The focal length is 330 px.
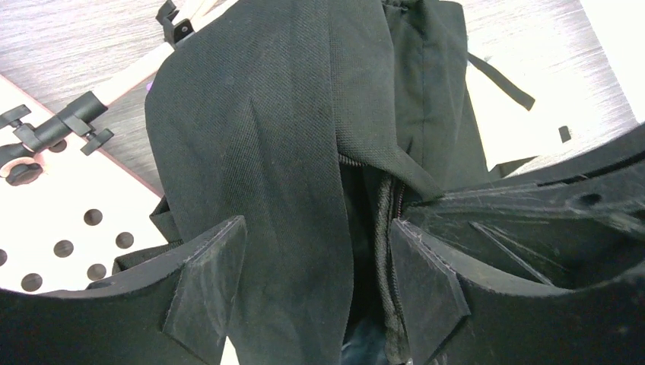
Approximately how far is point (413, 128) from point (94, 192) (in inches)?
13.80

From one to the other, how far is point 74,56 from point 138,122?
4.68 inches

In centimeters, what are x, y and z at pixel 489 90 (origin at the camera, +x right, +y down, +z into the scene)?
(26.8, -15.0, 52.3)

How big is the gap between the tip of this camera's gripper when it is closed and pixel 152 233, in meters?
0.295

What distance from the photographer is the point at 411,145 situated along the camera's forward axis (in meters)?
0.299

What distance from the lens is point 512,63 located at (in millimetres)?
569

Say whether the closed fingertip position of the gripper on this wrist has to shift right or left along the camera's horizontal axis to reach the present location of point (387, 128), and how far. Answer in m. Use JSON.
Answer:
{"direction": "right", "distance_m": 0.032}

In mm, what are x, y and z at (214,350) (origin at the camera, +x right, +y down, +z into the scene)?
(-36, 56, 110)

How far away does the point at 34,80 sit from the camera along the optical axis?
0.408m

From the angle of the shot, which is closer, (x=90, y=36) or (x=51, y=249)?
(x=51, y=249)

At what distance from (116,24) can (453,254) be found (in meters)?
0.523

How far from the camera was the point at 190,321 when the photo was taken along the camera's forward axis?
90 millimetres

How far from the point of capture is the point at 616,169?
12.1 centimetres

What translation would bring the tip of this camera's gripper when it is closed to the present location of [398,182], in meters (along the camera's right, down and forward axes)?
(0.040, -0.019, 0.011)

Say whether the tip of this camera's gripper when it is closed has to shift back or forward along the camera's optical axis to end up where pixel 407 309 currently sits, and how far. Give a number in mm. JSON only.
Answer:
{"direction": "back", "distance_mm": 27}

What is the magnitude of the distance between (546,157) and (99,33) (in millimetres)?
703

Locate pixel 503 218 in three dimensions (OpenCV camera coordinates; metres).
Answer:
(0.079, 0.015, 0.142)

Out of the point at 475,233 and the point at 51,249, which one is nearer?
the point at 475,233

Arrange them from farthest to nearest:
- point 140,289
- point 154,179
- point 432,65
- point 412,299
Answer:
point 154,179 → point 432,65 → point 412,299 → point 140,289

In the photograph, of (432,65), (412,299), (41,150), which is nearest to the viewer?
(412,299)

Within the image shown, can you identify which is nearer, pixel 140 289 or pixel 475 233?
pixel 140 289

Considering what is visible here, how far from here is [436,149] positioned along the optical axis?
30.2 cm

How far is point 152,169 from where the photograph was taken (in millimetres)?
418

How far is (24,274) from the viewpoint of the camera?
1.123 ft

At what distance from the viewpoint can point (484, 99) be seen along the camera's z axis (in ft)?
1.701

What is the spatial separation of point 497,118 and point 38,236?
0.626m

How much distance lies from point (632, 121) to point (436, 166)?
0.571 m
